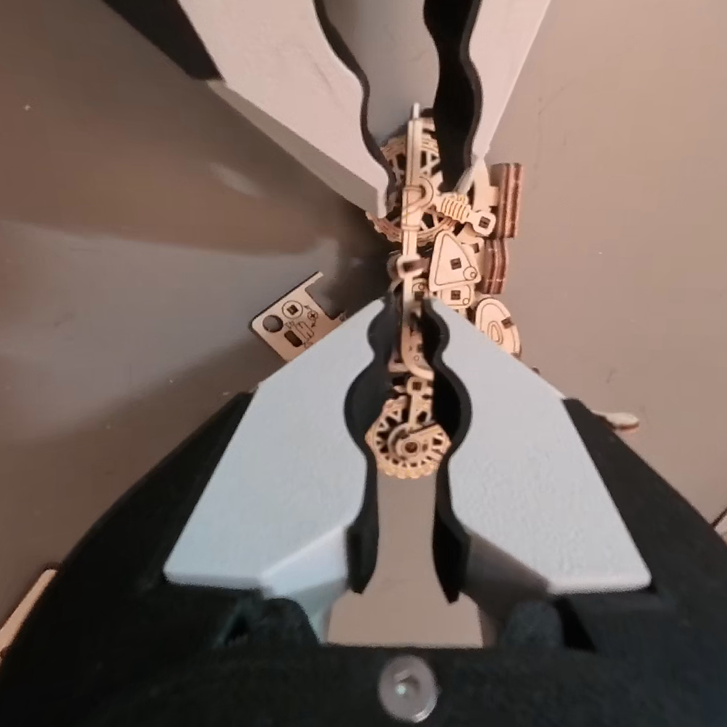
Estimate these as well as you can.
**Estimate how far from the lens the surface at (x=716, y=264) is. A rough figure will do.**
That's 0.19 metres.

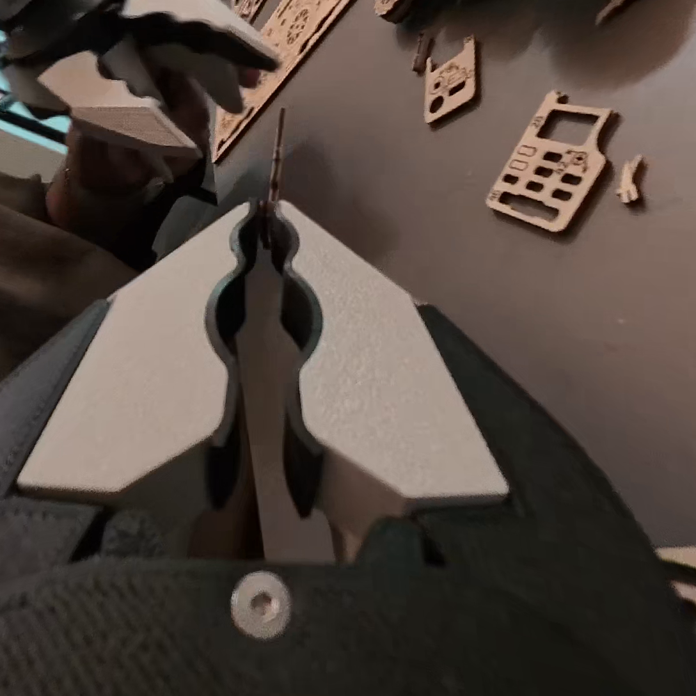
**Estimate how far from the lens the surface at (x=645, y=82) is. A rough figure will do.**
That's 0.13 metres.

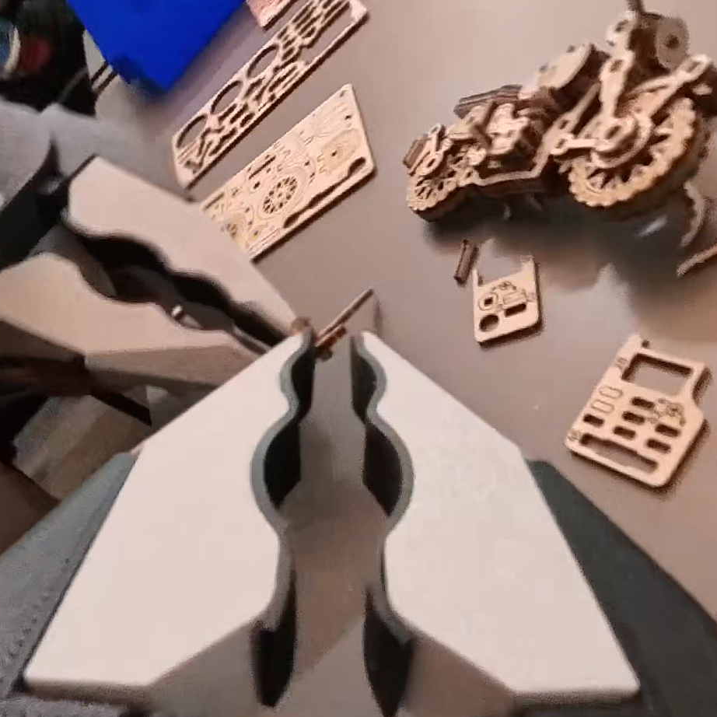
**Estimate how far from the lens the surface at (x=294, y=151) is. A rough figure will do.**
That's 0.36 metres.

